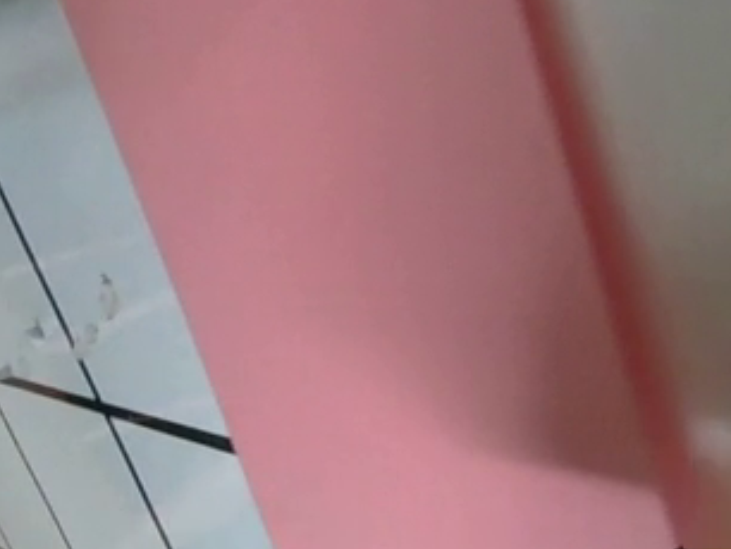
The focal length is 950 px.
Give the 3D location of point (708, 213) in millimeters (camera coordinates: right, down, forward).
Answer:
(30, -5, 79)

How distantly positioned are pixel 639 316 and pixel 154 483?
168 millimetres

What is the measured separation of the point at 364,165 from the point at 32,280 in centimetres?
14.4

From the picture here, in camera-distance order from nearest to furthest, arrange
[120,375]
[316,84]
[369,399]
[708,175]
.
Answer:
[708,175], [316,84], [369,399], [120,375]

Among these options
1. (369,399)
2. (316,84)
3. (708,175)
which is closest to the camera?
(708,175)

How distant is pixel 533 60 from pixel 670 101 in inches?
0.59

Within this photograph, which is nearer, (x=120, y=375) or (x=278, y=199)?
(x=278, y=199)

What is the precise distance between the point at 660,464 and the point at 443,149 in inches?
1.61

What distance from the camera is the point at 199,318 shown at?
16.7 centimetres

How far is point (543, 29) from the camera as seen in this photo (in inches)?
3.31

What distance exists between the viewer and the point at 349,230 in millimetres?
123

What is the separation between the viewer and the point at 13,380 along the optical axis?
29.2 cm

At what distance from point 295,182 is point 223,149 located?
1.6 centimetres

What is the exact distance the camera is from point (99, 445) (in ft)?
0.830

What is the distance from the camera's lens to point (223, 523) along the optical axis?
209mm

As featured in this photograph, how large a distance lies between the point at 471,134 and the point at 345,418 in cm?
6.1

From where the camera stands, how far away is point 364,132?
4.38 inches

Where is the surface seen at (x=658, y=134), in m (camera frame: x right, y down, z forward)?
(0.025, -0.012, 0.079)

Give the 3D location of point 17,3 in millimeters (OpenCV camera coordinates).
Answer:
(-59, -47, 171)

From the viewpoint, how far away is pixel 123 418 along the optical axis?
22.9 cm

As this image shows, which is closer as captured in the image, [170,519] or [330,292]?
[330,292]

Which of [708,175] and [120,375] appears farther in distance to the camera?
[120,375]

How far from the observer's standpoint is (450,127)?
0.099 metres
